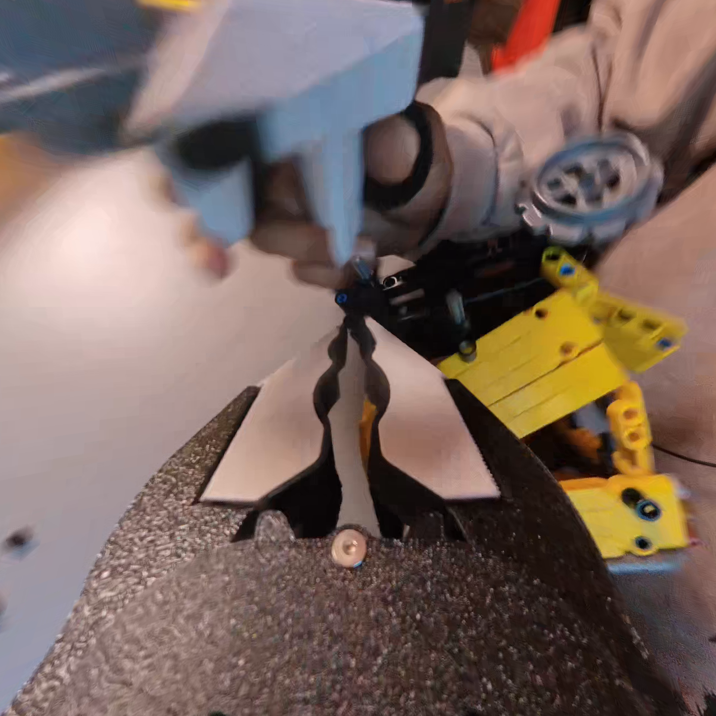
* **distant one of the spot at pixel 513,514, the spot at pixel 706,700:** the spot at pixel 706,700
* **the spot at pixel 588,523 depth estimate:** 109 millimetres
* **front-most of the spot at pixel 241,663, the spot at pixel 406,427:** the spot at pixel 241,663
* **the spot at pixel 466,138 vs the spot at pixel 542,36 nearer:** the spot at pixel 466,138
